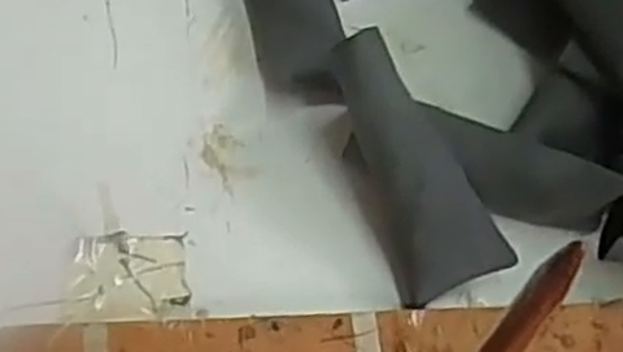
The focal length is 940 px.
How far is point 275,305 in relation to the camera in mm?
366

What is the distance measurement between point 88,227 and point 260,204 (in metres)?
0.071

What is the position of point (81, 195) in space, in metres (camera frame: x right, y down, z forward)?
(-0.095, 0.008, 0.381)

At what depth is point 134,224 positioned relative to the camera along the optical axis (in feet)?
1.241

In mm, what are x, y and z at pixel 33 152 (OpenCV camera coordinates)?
(-118, -10, 388)

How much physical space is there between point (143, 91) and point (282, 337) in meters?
0.131

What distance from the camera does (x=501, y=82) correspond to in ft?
1.421

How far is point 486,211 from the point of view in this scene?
0.376 metres

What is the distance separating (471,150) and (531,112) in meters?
0.042

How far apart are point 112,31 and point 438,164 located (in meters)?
0.160

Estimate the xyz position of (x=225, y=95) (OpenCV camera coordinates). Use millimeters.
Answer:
(-39, -36, 415)

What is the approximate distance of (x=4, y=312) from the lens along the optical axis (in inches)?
13.75

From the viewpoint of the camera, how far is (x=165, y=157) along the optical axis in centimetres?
39.6

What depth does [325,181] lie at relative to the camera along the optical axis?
396 millimetres

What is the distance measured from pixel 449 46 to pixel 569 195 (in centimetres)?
10.2

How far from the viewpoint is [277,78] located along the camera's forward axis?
0.419 metres

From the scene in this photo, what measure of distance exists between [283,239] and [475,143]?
0.085 m

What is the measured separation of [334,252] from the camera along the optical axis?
0.380 metres
